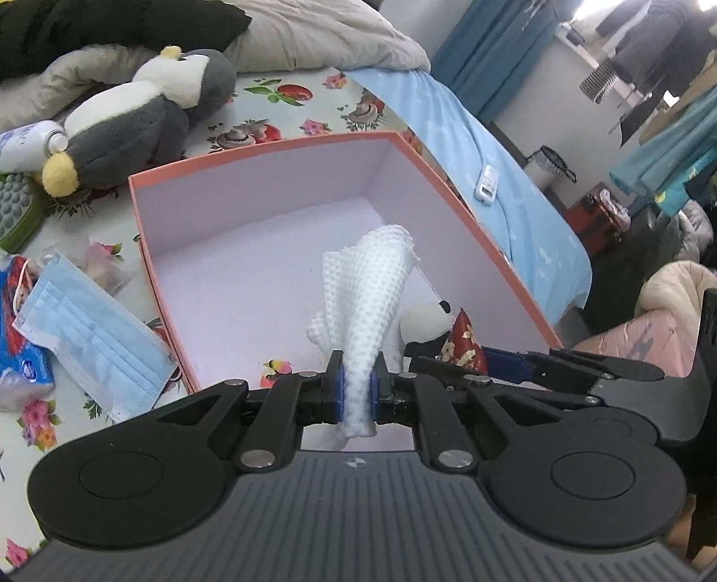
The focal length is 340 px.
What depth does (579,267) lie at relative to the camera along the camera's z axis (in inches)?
25.83

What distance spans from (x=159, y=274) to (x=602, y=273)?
171.5 cm

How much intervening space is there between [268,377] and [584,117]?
7.504 feet

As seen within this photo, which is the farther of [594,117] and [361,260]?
[594,117]

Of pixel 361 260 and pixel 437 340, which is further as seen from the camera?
pixel 437 340

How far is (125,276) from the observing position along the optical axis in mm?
295

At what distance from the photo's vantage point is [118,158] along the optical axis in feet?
0.884

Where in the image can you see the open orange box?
(148, 251)

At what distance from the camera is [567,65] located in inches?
58.03

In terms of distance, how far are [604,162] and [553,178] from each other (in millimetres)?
390

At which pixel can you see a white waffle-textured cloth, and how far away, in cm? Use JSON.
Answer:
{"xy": [372, 296], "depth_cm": 15.1}

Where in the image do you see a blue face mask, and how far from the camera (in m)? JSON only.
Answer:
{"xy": [94, 331], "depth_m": 0.246}

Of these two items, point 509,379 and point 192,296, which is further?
point 192,296

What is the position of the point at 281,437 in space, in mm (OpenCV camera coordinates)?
(-17, 33, 66)

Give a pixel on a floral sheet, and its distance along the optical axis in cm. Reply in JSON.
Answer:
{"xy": [287, 96], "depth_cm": 53.7}

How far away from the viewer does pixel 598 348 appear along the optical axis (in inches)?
43.35

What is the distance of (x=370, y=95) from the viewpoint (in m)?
0.552

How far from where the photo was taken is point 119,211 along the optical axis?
1.059 feet

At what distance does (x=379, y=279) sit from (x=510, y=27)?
227.7cm

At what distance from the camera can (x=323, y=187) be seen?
39.8 centimetres

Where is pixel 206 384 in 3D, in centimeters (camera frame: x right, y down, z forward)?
(-13.9, 9.4, 27.7)

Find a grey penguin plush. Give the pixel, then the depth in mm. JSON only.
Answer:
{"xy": [130, 126], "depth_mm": 272}

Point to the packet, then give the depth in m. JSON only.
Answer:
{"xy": [464, 343], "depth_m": 0.195}
